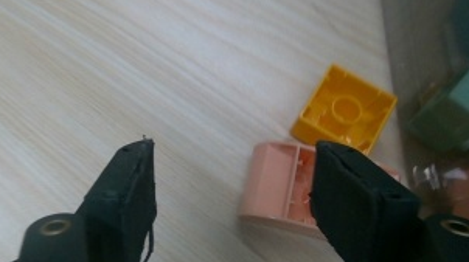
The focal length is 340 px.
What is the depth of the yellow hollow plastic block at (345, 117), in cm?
13.9
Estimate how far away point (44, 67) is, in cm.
17.6
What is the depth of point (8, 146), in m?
0.162
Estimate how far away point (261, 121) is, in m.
0.164
